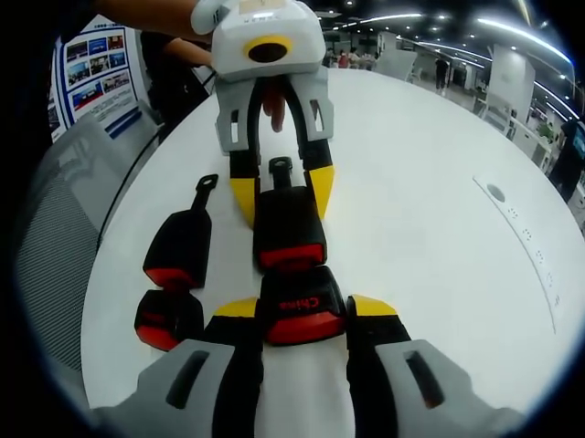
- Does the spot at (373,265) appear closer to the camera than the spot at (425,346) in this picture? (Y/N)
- N
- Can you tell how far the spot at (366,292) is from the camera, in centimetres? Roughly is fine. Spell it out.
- thirteen centimetres
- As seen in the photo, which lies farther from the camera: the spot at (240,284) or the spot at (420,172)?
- the spot at (420,172)
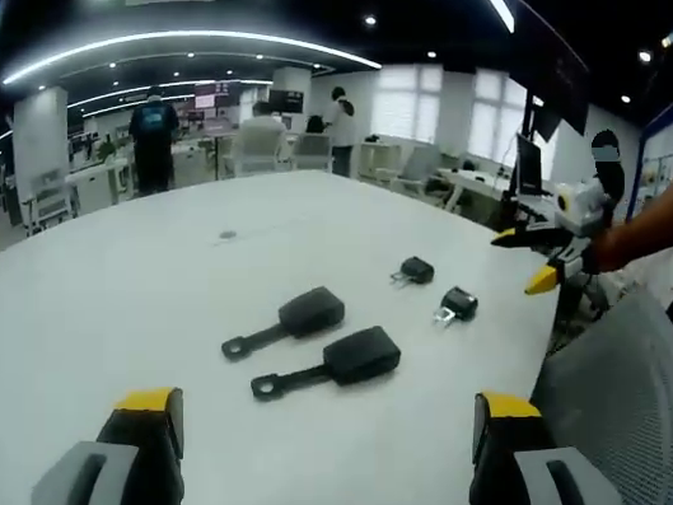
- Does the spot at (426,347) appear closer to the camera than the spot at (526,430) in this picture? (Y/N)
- N
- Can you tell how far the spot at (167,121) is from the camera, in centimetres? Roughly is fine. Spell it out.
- one hundred ninety-two centimetres
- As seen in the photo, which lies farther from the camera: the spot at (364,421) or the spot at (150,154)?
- the spot at (150,154)
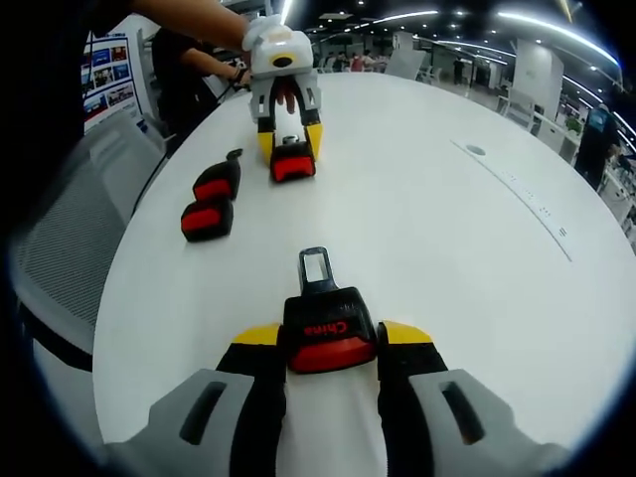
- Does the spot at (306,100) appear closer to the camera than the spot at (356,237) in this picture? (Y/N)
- N
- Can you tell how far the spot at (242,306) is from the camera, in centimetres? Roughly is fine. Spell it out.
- fourteen centimetres
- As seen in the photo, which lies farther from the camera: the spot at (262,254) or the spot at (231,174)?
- the spot at (231,174)
